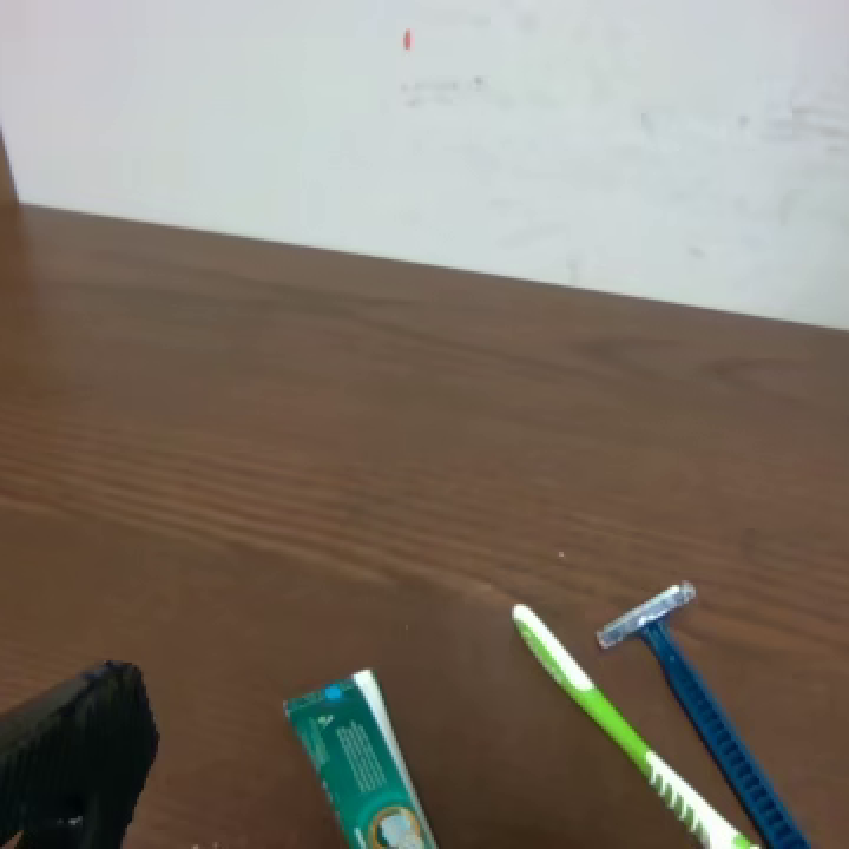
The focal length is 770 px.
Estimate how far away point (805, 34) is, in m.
0.489
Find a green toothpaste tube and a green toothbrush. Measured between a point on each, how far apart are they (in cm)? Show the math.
Green toothpaste tube: at (340, 720), depth: about 26.4 cm
Green toothbrush: at (696, 814), depth: about 24.5 cm
Offset across the image: about 12.0 cm
Depth offset = 26.4 - 24.5 = 1.9 cm
Distance = sqrt(offset across the image^2 + depth offset^2) = sqrt(12.0^2 + 1.9^2) = 12.1 cm
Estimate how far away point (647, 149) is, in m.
0.546
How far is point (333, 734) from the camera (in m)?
0.257
